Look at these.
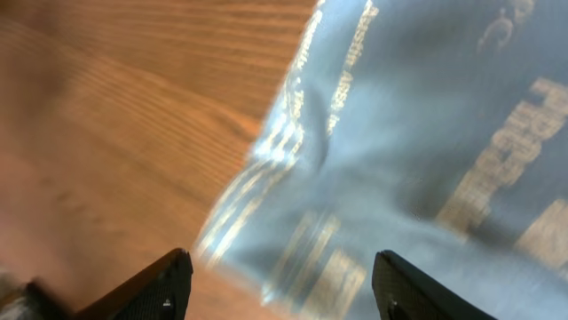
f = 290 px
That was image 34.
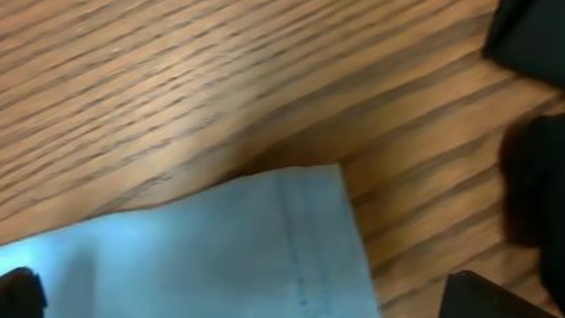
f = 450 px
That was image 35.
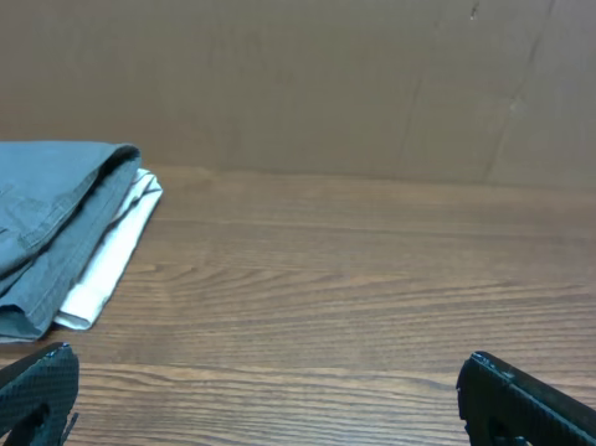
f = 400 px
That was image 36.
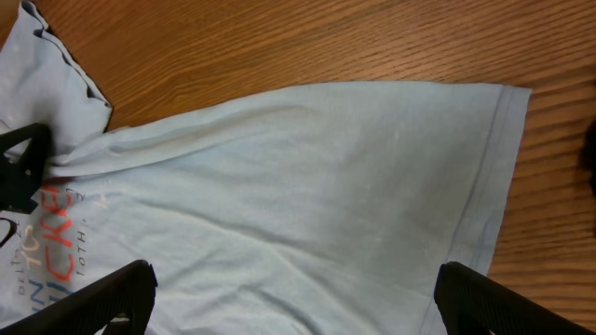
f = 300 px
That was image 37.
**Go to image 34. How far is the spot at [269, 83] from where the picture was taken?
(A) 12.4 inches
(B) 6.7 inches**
(B)

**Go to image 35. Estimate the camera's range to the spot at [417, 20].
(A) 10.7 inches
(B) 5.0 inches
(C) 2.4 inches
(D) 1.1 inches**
(B)

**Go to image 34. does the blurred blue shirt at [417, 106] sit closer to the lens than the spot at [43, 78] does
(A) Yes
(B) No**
(A)

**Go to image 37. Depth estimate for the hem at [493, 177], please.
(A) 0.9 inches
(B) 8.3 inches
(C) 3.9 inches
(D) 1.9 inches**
(B)

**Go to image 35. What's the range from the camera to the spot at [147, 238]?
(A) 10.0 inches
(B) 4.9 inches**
(B)

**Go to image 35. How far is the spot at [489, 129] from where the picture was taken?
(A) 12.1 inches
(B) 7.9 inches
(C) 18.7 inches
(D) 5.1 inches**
(D)

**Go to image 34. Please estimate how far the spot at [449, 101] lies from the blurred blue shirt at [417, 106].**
0.5 inches

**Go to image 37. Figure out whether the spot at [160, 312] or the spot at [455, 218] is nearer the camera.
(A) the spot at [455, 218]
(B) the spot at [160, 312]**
(A)

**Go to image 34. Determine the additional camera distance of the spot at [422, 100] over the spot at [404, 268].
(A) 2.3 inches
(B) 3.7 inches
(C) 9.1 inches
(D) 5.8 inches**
(A)

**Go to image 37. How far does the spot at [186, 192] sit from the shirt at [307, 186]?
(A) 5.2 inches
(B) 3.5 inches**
(A)

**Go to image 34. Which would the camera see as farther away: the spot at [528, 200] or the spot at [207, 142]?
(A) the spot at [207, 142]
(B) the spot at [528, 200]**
(A)

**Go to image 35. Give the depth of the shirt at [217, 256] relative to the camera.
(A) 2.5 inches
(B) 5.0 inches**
(B)

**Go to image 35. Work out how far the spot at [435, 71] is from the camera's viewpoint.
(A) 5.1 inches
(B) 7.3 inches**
(A)

